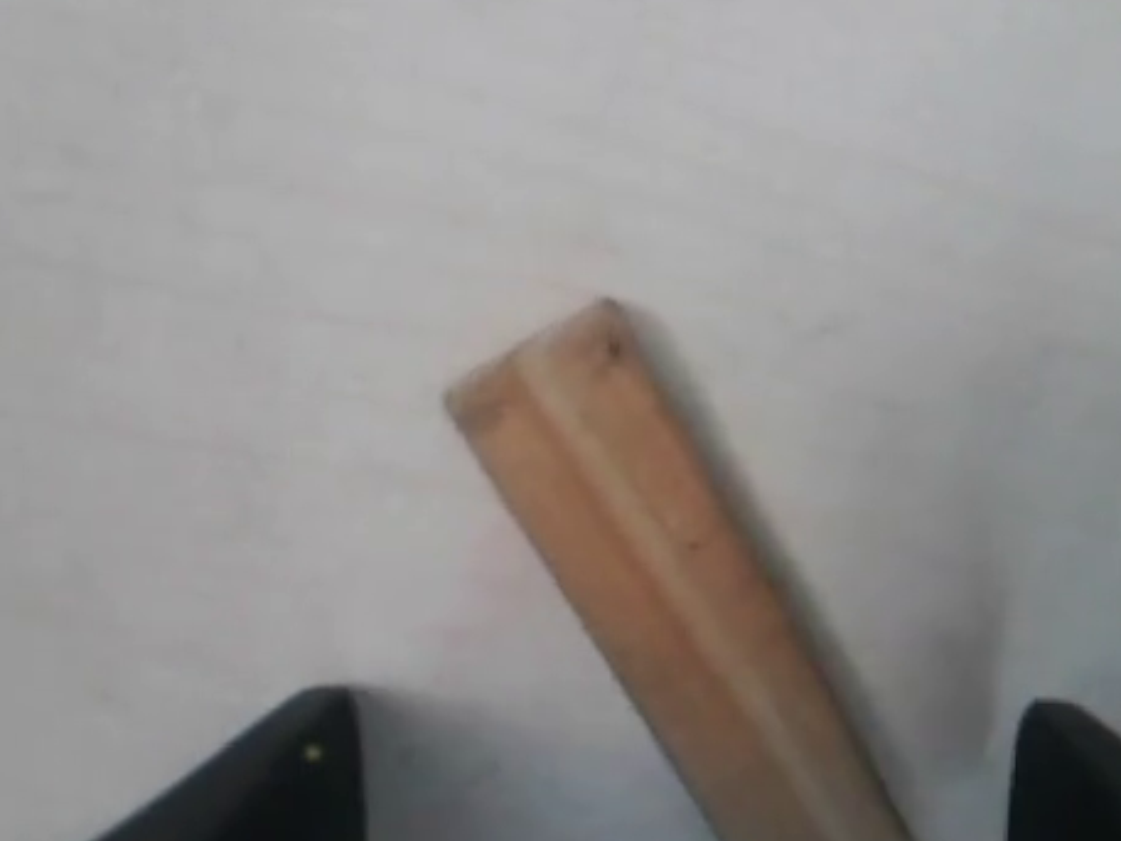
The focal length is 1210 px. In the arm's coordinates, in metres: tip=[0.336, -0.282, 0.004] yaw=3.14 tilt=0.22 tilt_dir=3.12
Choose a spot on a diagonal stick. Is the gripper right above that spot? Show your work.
Diagonal stick: at (721, 689)
Spot straight below the gripper: (683, 749)
Error right in the picture ≈ 0.004 m
Error up in the picture ≈ 0.007 m
Picture right, in the arm's axes = (cos(yaw), sin(yaw)) = (cos(3.14), sin(3.14)) = (-1.000, 0.002)
Picture up, in the arm's axes = (-sin(yaw), cos(yaw)) = (-0.002, -1.000)
Move = error right × picture right + error up × picture up = 0.004 × (-1.000, 0.002) + 0.007 × (-0.002, -1.000) = (-0.004, -0.007) m
Target = tip + move = (0.336, -0.282) + (-0.004, -0.007) = (0.332, -0.289) m
Length of the move = √((-0.004)² + (-0.007)²) = 0.008 m
Lined up (within 0.02 m)? 0.008 < 0.02, so yes
